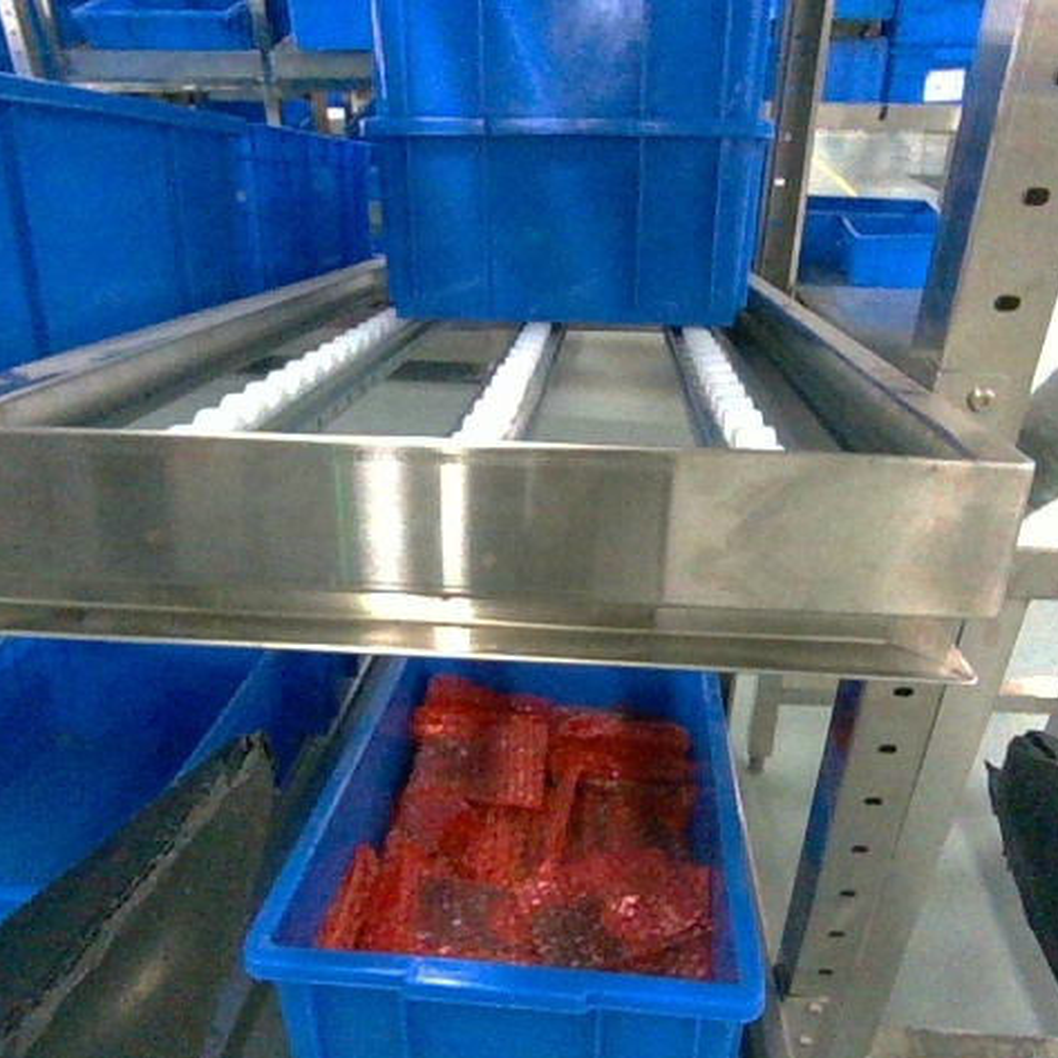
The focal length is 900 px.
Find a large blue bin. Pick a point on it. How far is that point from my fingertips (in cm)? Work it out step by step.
Where the fingertips would meet: at (625, 760), depth ≈ 10.1 cm
Large blue bin: at (573, 146), depth ≈ 75.2 cm
Ahead = object depth − fingertip depth = 75.2 − 10.1 = 65.1 cm
Right of the fingertips ≈ 1.5 cm
Down from the fingertips ≈ -36.9 cm
Distance = √(ahead² + right² + down²) = √(65.1² + 1.5² + (-36.9)²) = 74.8 cm
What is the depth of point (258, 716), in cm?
95.6
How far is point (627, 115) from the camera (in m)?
0.741
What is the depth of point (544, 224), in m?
0.784
